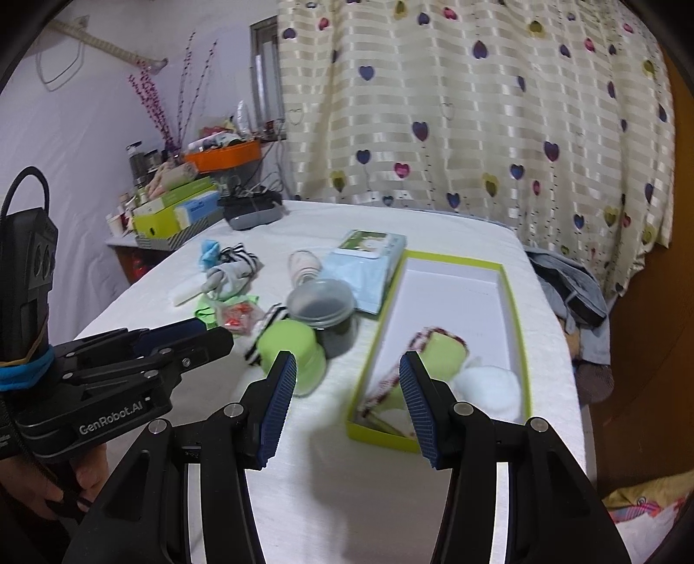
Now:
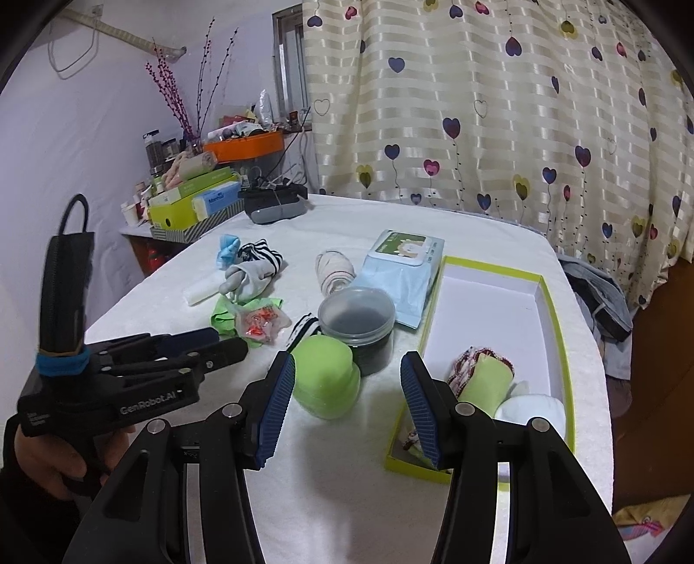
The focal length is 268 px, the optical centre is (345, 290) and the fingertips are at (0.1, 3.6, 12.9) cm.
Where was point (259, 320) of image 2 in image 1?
[237, 313]
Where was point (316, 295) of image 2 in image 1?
[288, 290]
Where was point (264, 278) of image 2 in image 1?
[242, 277]
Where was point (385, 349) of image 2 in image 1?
[348, 334]
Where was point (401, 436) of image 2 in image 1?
[359, 405]
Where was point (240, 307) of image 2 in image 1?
[220, 303]
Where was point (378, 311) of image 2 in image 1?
[339, 298]
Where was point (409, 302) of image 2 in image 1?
[369, 291]
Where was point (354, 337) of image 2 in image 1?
[317, 320]
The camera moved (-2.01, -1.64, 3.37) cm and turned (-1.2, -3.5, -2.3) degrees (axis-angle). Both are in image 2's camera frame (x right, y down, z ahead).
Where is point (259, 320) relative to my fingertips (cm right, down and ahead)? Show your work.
Match in image 1: (237, 313)
Lens distortion: small
With the camera's turn undone = (237, 313) rotated by (1.2, 3.5, 2.3) degrees = (255, 303)
Shift in y = 303 - 320 = -17 px
Pixels from centre = 303 - 290 = 13 px
Depth = (focal length * move down - pixels from centre * move ahead) / shift = (268 * (-1.64) - 13 * 3.37) / (-17) = (-439.52 - 43.81) / (-17) = -483.33 / (-17) = 28.4 cm
Right of the camera ~ -9.5 cm
Down from the camera ~ 3.3 cm
Offset = (right, down, depth) - fingertips = (-9.5, 3.3, 28.4) - (0.1, 3.6, 12.9) = (-9.6, -0.3, 15.5) cm
Between the fingers? no
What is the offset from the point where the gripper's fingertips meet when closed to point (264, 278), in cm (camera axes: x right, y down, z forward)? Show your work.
Match in image 1: (242, 277)
Lens distortion: small
With the camera's turn undone = (242, 277) rotated by (1.2, 3.5, 2.3) degrees = (261, 268)
Shift in y = 268 - 278 = -10 px
Pixels from centre = 268 - 290 = -22 px
Depth = (focal length * move down - pixels from centre * move ahead) / shift = (268 * (-1.64) - (-22) * 3.37) / (-10) = (-439.52 - (-74.14)) / (-10) = -365.38 / (-10) = 36.5 cm
Right of the camera ~ -11.4 cm
Down from the camera ~ -1.8 cm
Offset = (right, down, depth) - fingertips = (-11.4, -1.8, 36.5) - (0.1, 3.6, 12.9) = (-11.5, -5.4, 23.6) cm
Between the fingers? no
